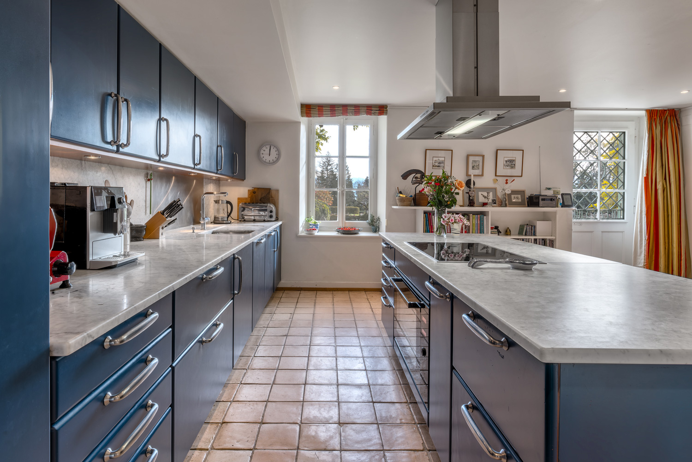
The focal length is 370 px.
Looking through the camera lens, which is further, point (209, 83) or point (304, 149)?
point (304, 149)

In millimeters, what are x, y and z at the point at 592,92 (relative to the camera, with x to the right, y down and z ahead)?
(2858, -1609, 4305)

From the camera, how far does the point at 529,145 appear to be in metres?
5.00

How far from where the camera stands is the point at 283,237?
4852 millimetres

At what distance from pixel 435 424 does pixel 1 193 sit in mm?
1618

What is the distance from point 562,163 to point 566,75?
1.60m

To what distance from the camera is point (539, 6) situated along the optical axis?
243 cm

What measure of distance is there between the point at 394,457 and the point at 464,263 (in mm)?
931

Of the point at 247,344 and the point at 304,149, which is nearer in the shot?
the point at 247,344

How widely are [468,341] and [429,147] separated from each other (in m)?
4.03

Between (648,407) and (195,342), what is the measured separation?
1524 millimetres

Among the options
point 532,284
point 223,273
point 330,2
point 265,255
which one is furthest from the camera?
point 265,255

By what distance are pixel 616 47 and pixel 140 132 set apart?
12.0 feet

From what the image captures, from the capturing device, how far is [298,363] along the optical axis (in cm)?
260

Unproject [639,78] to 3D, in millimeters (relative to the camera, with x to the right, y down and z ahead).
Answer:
(3067, -1595, 3879)

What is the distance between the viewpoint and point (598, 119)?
215 inches

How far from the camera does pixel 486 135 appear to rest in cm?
290

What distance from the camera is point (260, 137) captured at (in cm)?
477

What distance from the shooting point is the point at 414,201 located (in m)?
4.70

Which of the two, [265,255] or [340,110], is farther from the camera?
[340,110]

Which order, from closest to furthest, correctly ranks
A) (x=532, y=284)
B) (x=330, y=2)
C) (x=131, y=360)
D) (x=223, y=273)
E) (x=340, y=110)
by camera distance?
(x=131, y=360) → (x=532, y=284) → (x=223, y=273) → (x=330, y=2) → (x=340, y=110)

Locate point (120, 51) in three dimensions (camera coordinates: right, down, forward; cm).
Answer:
(-105, -83, 173)

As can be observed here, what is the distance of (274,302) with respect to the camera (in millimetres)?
4234
